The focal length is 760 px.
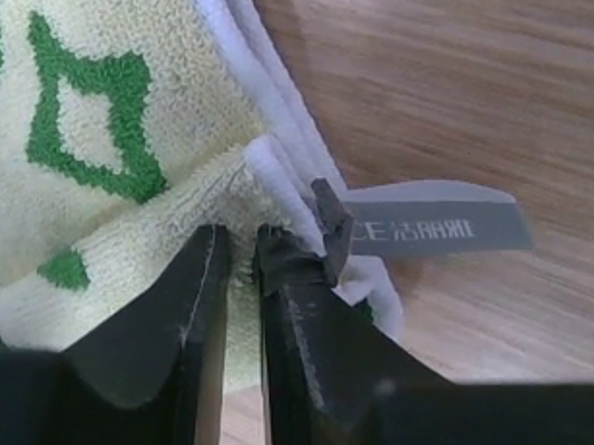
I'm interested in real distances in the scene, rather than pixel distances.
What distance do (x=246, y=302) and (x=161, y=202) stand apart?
27 millimetres

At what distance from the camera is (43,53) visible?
15.0 cm

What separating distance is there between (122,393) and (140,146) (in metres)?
0.087

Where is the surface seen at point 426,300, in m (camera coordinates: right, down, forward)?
(0.025, 0.015, 0.149)

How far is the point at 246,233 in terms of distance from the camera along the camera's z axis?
146 millimetres

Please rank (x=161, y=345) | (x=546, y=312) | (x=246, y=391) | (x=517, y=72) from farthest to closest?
(x=246, y=391) → (x=546, y=312) → (x=517, y=72) → (x=161, y=345)

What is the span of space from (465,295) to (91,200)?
80 mm

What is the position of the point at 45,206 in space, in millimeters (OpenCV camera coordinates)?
(-57, -4, 169)

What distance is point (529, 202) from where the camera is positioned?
128 millimetres

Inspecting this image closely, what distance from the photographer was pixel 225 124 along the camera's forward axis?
0.143m

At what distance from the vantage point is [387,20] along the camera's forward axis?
0.404ft

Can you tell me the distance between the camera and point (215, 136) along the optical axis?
145 mm

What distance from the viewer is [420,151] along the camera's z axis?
13.3 centimetres

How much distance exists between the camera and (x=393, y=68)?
0.127m

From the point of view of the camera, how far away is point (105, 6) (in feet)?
0.459

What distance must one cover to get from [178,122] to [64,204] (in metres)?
0.038

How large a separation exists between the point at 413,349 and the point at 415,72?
0.196 ft

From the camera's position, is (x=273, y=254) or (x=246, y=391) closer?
(x=273, y=254)

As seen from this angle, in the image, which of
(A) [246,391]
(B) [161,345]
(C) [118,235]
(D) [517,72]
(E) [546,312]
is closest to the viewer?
(B) [161,345]

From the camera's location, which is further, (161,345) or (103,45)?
(103,45)

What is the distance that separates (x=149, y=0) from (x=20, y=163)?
2.15 inches

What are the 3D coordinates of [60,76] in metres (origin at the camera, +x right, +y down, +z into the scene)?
(-0.049, -0.030, 0.151)

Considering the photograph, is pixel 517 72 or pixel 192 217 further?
pixel 192 217
